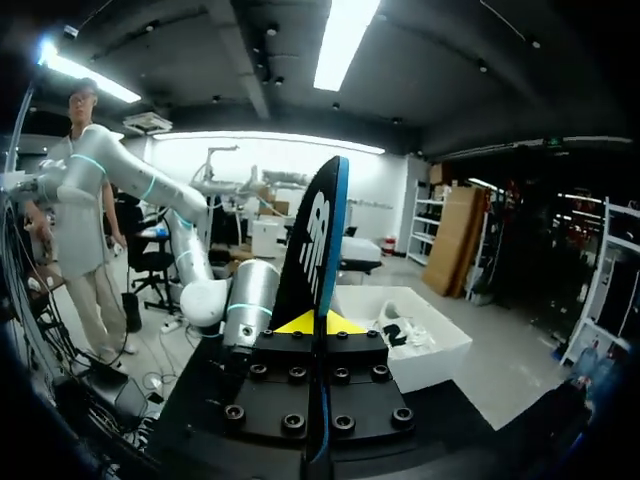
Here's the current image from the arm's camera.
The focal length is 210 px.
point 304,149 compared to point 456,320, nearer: point 456,320
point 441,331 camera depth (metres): 0.5
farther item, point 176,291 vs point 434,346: point 176,291
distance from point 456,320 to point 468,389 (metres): 1.3
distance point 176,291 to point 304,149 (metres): 4.1
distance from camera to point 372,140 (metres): 4.7
